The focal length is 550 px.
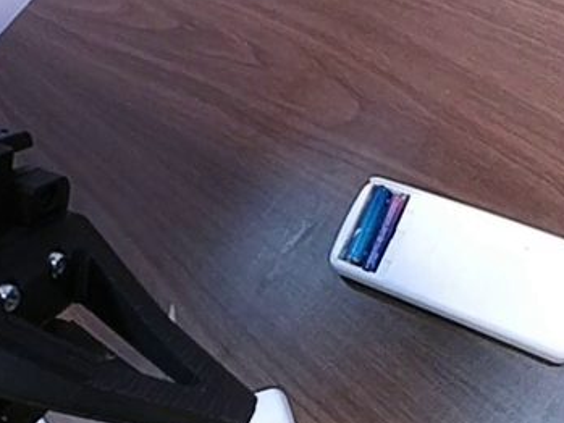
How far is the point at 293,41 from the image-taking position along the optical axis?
0.374 meters

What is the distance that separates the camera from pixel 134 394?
0.361 ft

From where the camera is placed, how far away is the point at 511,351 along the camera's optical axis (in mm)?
239

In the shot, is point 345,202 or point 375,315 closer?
point 375,315

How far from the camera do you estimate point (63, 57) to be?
469 mm

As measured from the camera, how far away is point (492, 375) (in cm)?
23.7

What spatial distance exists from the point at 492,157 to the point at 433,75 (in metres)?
0.067

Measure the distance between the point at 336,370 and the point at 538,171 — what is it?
149mm

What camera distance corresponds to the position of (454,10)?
0.339m

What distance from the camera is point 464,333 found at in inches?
9.86

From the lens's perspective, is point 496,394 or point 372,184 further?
point 372,184

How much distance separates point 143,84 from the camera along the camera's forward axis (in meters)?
0.407

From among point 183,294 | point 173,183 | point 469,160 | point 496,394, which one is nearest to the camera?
point 496,394

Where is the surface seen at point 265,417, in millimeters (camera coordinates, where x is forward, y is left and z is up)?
(257, 6, -101)

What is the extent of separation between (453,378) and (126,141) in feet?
0.896

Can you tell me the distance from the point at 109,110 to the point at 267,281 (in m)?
0.204

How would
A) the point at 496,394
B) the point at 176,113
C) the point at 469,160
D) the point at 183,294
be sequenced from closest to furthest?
the point at 496,394
the point at 469,160
the point at 183,294
the point at 176,113

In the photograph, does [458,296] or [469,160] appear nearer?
[458,296]

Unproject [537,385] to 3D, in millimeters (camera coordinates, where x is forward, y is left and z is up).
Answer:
(228, -120, -77)

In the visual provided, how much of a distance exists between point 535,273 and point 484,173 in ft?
0.228

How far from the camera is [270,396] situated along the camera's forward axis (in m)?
0.262

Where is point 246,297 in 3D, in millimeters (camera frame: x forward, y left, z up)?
(297, 19, -47)

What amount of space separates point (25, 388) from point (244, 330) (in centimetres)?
19.1
